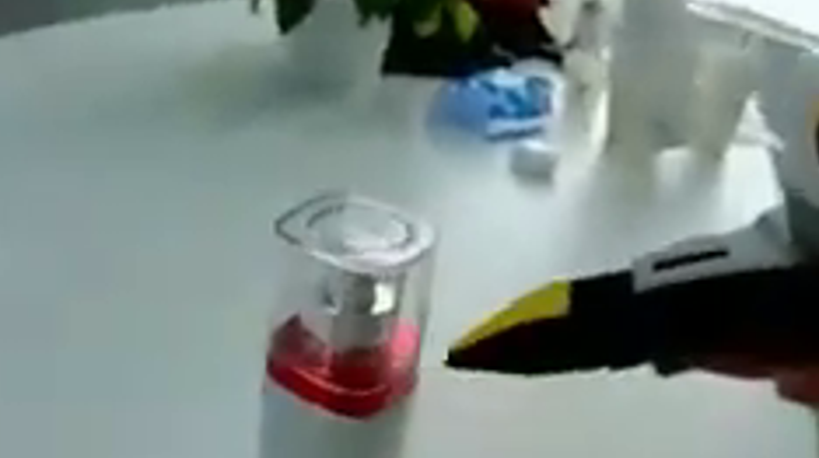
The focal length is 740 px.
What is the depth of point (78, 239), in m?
0.505
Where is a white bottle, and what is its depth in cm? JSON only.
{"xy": [358, 256], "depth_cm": 19.3}
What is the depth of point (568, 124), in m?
0.976
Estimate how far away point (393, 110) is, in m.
0.902
